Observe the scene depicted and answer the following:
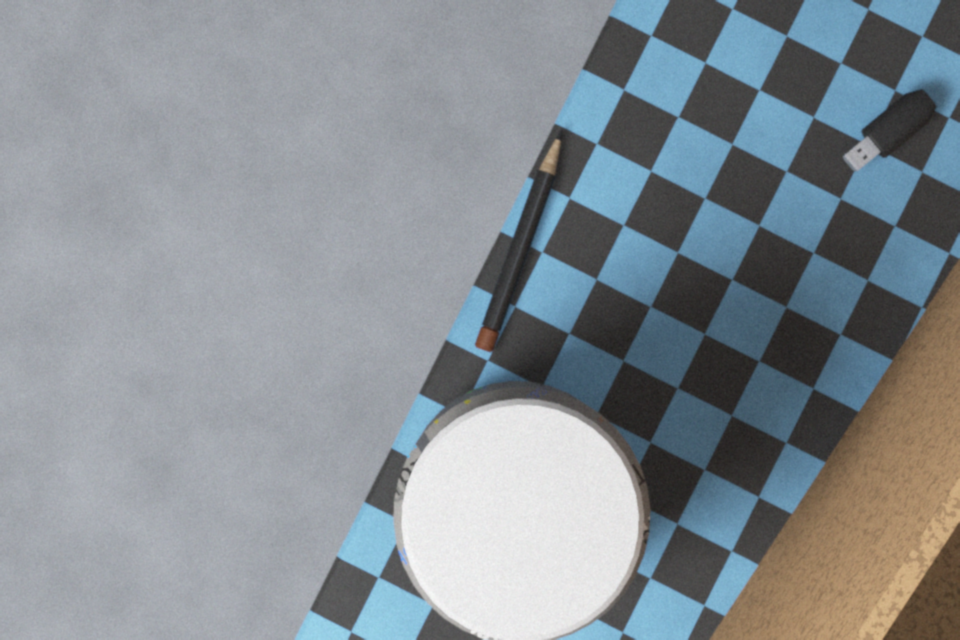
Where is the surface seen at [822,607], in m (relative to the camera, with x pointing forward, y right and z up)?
(0.720, 0.112, -0.094)

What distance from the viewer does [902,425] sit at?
780 millimetres

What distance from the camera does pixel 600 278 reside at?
87.6 cm

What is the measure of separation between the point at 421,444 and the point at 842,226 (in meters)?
0.216

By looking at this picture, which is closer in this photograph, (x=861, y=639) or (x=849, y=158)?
(x=861, y=639)

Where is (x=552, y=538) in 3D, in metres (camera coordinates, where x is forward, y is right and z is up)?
(0.742, 0.024, -0.073)

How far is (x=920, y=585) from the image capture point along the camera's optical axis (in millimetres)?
872

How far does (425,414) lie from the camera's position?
2.872 ft

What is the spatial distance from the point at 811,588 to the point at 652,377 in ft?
0.480

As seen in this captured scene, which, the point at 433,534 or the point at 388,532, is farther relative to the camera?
the point at 388,532

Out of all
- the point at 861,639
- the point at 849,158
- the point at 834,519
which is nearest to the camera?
the point at 861,639

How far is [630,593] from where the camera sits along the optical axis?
0.875 m

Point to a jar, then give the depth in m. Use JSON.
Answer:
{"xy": [521, 513], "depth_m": 0.742}

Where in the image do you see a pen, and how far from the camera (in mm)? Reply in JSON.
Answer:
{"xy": [518, 250], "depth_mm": 868}

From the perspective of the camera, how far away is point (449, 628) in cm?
87.5

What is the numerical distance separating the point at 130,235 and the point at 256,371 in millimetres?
134

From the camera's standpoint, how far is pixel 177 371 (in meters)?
1.594

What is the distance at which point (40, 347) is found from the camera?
159.5cm

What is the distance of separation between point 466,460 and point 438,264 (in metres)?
0.858
